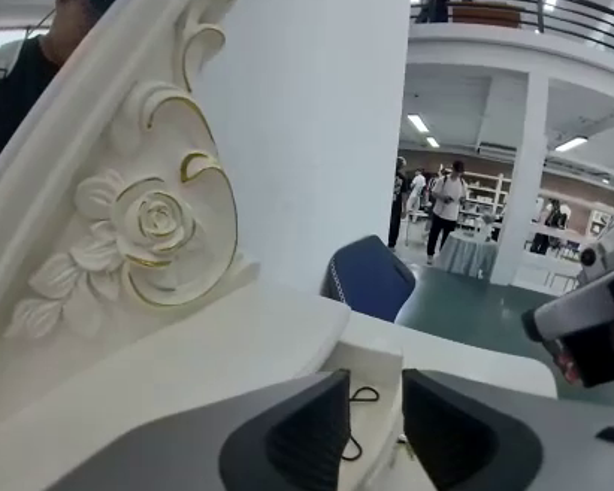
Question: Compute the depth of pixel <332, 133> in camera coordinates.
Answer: about 42.2 cm

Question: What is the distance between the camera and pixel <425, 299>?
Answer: about 187.2 cm

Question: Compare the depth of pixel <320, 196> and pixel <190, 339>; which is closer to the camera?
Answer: pixel <190, 339>

